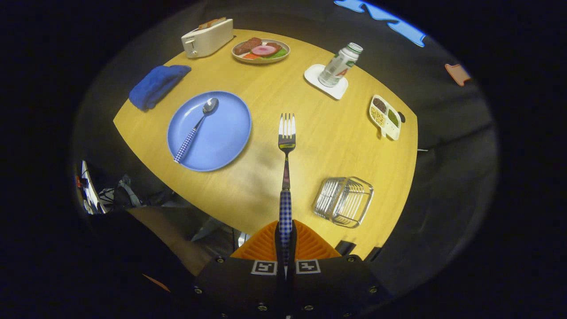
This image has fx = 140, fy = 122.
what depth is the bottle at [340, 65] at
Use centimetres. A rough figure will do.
26
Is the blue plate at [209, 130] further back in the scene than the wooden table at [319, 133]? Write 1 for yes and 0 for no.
0
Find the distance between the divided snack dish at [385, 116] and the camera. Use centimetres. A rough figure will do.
37
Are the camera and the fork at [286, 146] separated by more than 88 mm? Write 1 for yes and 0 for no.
1
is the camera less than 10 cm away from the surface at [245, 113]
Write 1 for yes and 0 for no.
0
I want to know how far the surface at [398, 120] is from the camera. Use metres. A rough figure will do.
0.39
